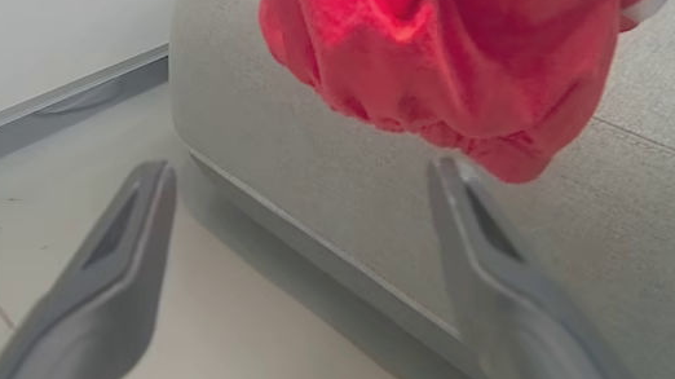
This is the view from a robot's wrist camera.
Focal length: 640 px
### Quick one: depth of the point at (616, 247) (cm)? A rough figure will do.
37

### Report the depth value at the point at (70, 211). Report lengths in cm. A rough figure will do.
70

### Is the distance from the camera to the point at (273, 268) smaller than the distance from the camera to the point at (632, 300)? Write 1 for yes and 0 for no.
0

